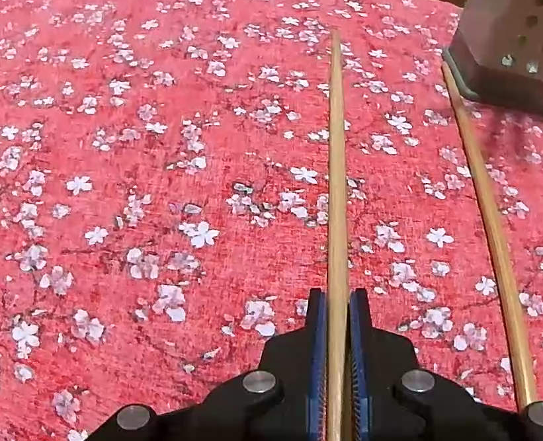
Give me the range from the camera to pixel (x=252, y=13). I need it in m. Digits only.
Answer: 0.247
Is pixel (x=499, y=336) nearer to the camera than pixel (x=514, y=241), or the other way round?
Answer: pixel (x=499, y=336)
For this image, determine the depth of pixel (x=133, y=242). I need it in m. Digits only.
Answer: 0.142
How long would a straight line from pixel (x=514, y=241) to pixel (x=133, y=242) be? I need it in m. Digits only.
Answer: 0.153
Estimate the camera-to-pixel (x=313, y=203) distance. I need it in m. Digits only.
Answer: 0.158
